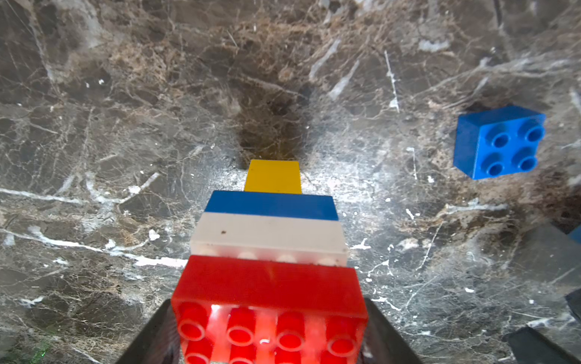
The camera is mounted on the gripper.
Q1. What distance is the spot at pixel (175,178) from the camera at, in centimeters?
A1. 17.1 cm

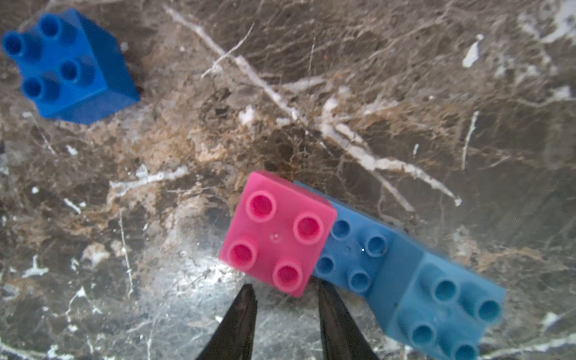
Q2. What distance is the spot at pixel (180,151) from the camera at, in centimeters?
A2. 10.4 cm

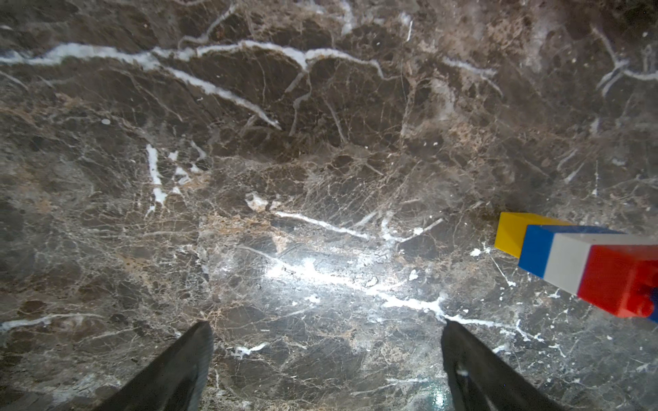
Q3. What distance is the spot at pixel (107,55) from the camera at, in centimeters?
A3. 14.6 cm

